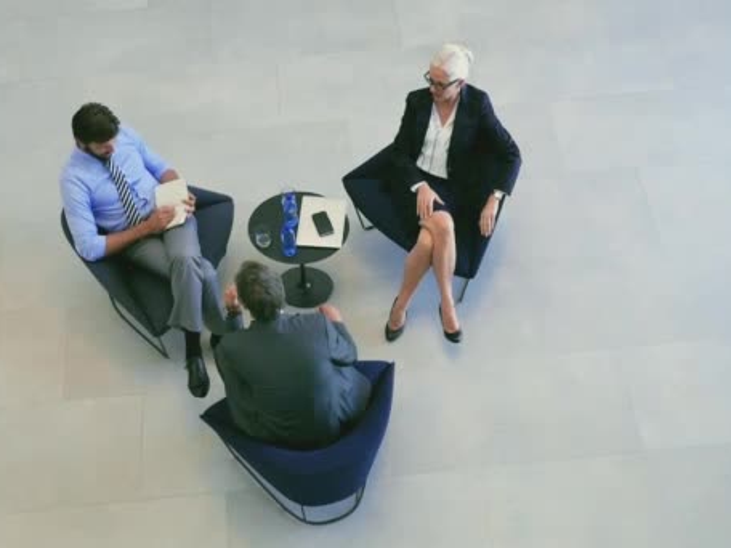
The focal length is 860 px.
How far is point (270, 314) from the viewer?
9.33ft

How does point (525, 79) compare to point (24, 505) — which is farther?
point (525, 79)

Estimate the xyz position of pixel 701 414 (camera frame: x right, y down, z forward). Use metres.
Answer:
(1.45, 0.61, 3.75)

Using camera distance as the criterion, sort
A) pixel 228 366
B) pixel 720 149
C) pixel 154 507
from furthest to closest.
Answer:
1. pixel 720 149
2. pixel 154 507
3. pixel 228 366

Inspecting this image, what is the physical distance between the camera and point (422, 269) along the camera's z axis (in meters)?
3.85

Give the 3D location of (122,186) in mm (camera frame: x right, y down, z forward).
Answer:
(-1049, -378, 3673)

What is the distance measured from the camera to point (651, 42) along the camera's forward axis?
16.9ft

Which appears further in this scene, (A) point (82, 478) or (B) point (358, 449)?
(A) point (82, 478)

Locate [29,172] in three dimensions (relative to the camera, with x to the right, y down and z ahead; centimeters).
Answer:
(-184, -56, 463)

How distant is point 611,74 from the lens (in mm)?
4990

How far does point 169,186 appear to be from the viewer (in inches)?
150

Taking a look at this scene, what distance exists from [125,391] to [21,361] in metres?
0.54

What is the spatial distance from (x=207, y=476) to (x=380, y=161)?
1.65 metres

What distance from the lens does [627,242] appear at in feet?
14.1

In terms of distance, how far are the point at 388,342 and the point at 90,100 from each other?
2.38 meters

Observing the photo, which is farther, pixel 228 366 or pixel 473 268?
pixel 473 268

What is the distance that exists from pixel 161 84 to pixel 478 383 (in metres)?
2.61

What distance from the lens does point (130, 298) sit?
360 centimetres

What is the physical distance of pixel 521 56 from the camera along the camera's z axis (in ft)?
16.7

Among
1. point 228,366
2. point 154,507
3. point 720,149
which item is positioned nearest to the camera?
point 228,366

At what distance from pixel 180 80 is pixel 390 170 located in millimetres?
1691

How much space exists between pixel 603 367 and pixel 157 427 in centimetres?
200

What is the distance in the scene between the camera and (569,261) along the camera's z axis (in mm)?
4247
